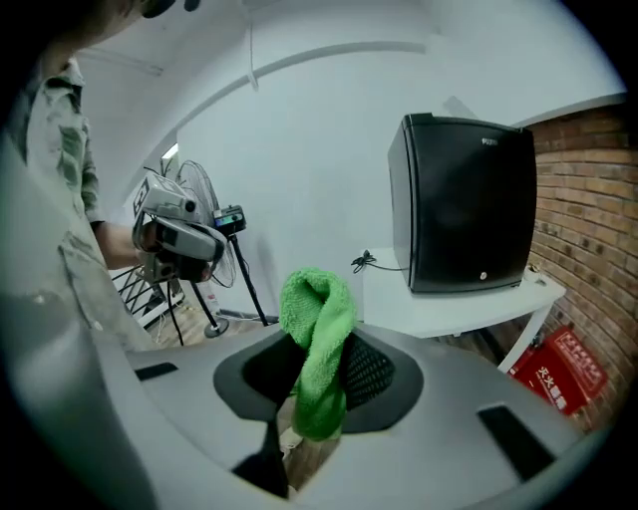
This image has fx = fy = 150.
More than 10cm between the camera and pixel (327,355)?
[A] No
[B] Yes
A
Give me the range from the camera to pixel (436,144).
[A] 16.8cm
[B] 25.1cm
B
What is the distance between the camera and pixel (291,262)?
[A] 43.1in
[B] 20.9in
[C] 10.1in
A
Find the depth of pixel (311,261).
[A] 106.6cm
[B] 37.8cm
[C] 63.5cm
A
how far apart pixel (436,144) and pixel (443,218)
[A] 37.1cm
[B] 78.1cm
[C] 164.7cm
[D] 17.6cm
D
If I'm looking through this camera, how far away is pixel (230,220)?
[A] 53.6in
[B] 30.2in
B
